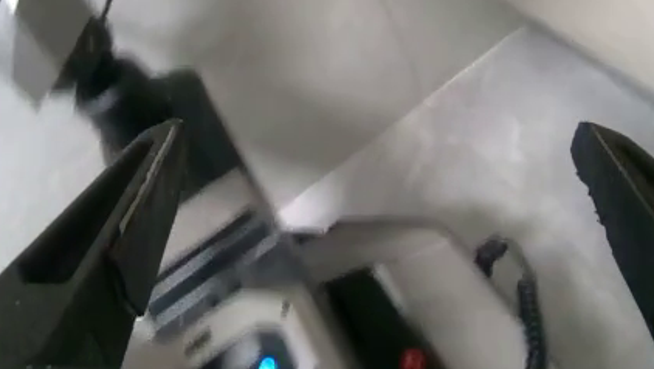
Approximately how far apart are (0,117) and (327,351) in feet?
1.811

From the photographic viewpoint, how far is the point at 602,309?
70.2 cm

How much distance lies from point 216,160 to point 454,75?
614 millimetres

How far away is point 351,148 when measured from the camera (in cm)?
100.5

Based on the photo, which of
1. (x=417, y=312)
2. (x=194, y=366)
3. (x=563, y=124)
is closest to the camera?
(x=194, y=366)

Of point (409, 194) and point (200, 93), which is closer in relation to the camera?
point (200, 93)

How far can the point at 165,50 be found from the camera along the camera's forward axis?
0.727m

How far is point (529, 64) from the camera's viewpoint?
0.925 metres

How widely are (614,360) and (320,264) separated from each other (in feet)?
1.338

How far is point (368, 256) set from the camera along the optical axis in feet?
2.217

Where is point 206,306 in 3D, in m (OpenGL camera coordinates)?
(-0.107, -0.108, -0.468)

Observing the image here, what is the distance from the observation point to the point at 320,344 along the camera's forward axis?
16.34 inches

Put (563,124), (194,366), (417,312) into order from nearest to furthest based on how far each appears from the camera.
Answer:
(194,366), (417,312), (563,124)

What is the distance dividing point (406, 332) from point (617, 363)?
0.296 m

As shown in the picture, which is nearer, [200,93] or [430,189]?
[200,93]

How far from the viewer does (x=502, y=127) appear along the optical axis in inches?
35.42

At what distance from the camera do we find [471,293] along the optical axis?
1.966 feet

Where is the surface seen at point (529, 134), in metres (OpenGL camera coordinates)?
(0.356, 0.089, -0.870)

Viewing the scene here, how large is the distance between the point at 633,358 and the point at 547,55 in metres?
0.534

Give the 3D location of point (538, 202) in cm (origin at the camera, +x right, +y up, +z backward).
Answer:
(34.4, -2.8, -81.3)

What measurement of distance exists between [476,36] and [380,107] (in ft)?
0.783

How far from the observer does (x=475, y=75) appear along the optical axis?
3.191 feet

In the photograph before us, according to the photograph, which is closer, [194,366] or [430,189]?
[194,366]
